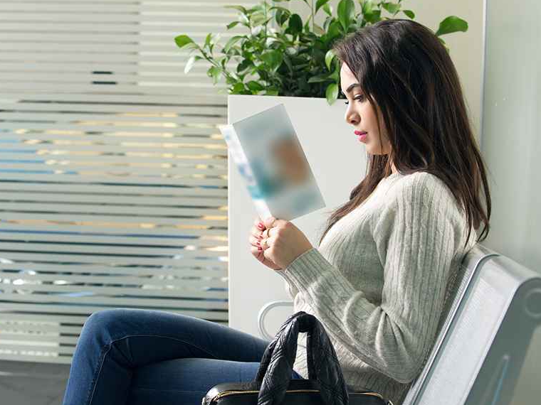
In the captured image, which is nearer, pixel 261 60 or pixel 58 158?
pixel 261 60

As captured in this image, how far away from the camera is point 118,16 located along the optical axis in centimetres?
301

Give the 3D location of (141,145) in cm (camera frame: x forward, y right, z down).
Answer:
(302, -54, -24)

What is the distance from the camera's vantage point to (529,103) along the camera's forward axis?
1.66 m

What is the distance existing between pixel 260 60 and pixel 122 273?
1192 mm

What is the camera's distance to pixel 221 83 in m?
3.02

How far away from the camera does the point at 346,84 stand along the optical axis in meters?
1.53

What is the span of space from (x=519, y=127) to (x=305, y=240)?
766mm

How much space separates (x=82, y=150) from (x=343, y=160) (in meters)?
1.32

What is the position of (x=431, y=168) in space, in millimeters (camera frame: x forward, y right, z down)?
(1394, 314, -66)

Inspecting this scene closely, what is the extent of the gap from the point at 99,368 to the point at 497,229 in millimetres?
1199

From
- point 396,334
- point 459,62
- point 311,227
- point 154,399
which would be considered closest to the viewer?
point 396,334

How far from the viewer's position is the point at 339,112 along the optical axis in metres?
2.21

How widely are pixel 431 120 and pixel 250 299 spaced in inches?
39.9

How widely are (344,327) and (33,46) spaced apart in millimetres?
2258

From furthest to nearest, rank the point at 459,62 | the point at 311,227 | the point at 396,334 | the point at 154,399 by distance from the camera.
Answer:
the point at 459,62 → the point at 311,227 → the point at 154,399 → the point at 396,334

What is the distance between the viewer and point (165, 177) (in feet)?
9.86

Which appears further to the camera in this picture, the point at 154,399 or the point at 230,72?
the point at 230,72

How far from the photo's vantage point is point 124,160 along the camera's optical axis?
9.91 ft

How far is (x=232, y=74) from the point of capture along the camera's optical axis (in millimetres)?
2594

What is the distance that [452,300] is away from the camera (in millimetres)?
1304

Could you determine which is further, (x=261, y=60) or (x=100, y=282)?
(x=100, y=282)

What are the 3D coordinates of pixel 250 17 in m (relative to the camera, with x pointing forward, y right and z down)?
(2.51, -0.07, -0.65)
